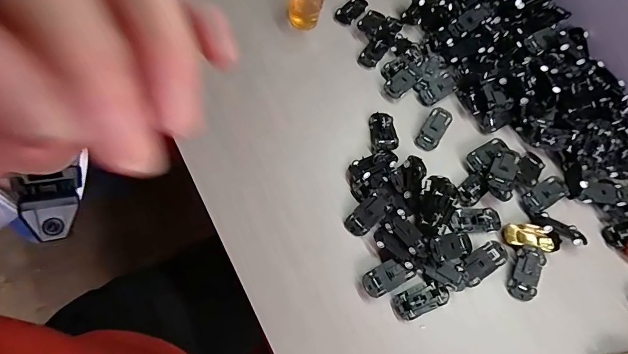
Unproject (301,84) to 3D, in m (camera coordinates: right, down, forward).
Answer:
(-0.018, -0.132, 0.519)

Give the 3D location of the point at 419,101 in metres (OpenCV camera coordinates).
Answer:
(0.153, -0.110, 0.525)

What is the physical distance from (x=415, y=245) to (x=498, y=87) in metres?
0.261

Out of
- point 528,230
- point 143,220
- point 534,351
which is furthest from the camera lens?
point 143,220

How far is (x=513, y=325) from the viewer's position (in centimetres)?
41.9

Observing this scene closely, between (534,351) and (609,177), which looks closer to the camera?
(534,351)

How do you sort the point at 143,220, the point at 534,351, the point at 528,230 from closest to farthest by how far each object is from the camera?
the point at 534,351 < the point at 528,230 < the point at 143,220

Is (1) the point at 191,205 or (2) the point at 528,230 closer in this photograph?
(2) the point at 528,230

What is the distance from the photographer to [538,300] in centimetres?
42.4

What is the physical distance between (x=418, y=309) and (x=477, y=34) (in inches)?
15.80

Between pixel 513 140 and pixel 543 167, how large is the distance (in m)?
0.053

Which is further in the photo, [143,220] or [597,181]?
[143,220]

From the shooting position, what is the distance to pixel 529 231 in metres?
0.459

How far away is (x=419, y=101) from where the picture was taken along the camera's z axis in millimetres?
525

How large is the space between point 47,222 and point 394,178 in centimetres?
34.9

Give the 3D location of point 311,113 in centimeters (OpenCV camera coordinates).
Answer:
(-0.4, -8.8, 50.2)

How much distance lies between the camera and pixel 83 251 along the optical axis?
1.085m

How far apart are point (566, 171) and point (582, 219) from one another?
0.234 feet

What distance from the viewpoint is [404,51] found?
539 millimetres

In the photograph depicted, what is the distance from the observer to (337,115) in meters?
0.505

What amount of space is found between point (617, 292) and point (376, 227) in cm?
30.2

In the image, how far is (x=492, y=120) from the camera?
508mm

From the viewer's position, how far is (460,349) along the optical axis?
0.410 m
